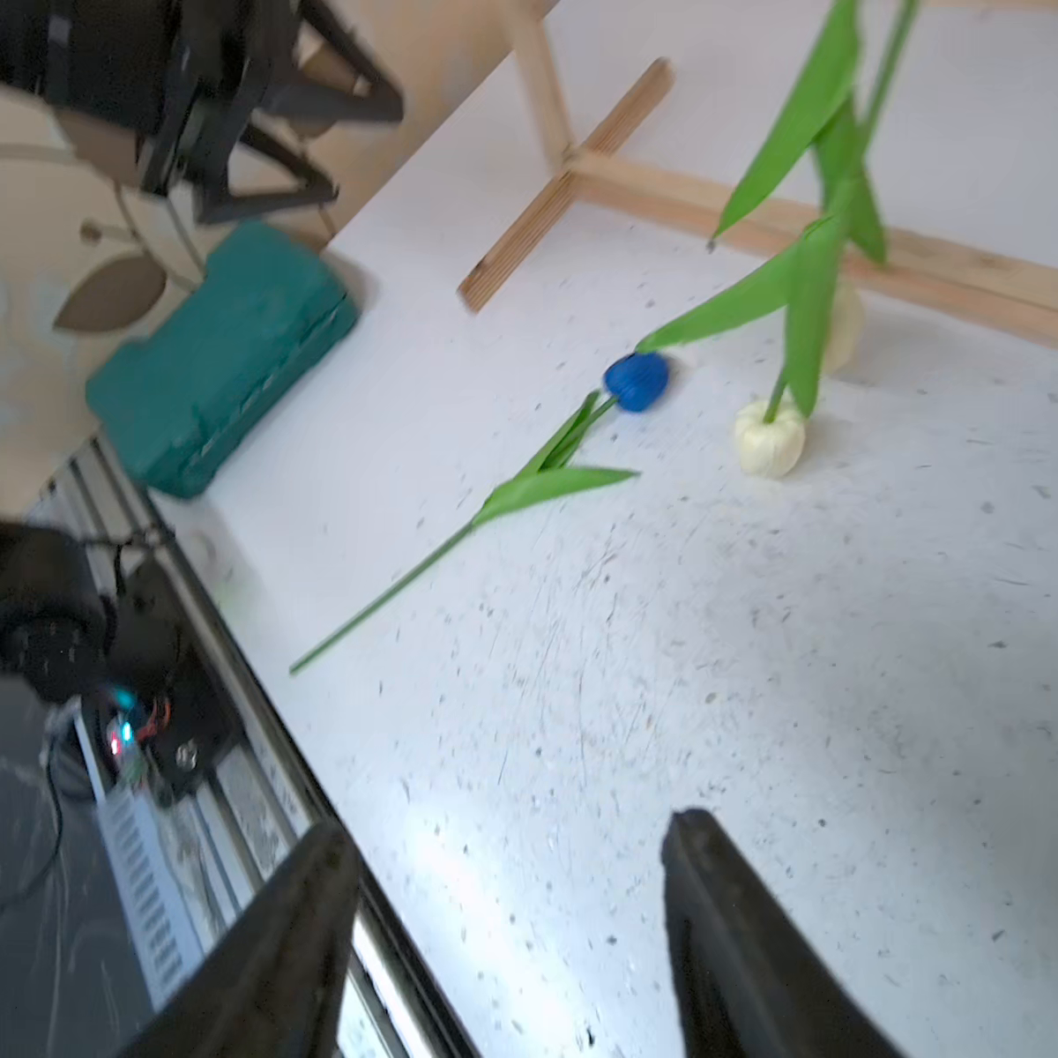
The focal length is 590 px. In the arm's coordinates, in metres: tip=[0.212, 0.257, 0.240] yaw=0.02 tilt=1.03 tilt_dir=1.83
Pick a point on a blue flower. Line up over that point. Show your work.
Blue flower: at (636, 382)
Spot straight below the gripper: (680, 873)
Offset right in the image ≈ 0.011 m, ignoring height (the point only appears left of the landing spot because of the viewpoint)
Offset up in the image ≈ 0.256 m
Image right, in the arm's axes = (cos(yaw), sin(yaw)) = (cos(0.02), sin(0.02)) = (1.000, 0.020)
Image up, in the arm's axes = (-sin(yaw), cos(yaw)) = (-0.020, 1.000)
Move = offset right × image right + offset up × image up = 0.011 × (1.000, 0.020) + 0.256 × (-0.020, 1.000) = (0.006, 0.256) m
Goal = tip + move = (0.212, 0.257) + (0.006, 0.256) = (0.218, 0.513) m
Length of the move = √(0.006² + 0.256²) = 0.256 m
Lined up already (within 0.02 m)? 0.256 ≥ 0.02, so no
